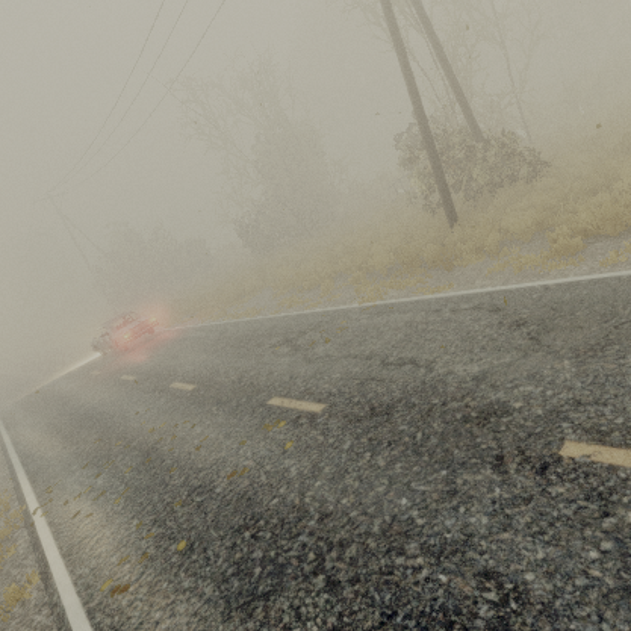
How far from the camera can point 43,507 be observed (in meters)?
8.98

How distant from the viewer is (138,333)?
2071 cm

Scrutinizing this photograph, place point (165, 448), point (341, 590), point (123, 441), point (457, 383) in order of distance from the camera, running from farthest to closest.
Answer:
point (123, 441), point (165, 448), point (457, 383), point (341, 590)

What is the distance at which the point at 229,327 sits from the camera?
1574cm

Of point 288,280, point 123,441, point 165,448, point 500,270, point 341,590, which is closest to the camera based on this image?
point 341,590

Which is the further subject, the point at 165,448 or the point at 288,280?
the point at 288,280

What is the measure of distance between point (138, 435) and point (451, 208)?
9.52 m

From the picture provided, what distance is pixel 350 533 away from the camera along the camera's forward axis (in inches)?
169

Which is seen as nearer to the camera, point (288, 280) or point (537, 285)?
point (537, 285)

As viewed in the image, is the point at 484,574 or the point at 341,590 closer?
the point at 484,574

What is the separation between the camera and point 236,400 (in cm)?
884

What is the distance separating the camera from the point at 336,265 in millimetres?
18020

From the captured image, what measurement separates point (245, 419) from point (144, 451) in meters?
2.33

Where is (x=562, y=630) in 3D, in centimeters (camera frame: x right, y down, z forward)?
(143, 182, 272)

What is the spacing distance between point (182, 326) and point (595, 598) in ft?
67.6

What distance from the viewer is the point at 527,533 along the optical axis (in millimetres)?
3396

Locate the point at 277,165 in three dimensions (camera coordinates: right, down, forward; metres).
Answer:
(-2.28, -9.17, 29.94)

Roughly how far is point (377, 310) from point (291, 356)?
2012 millimetres

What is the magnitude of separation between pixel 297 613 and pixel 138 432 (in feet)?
23.3
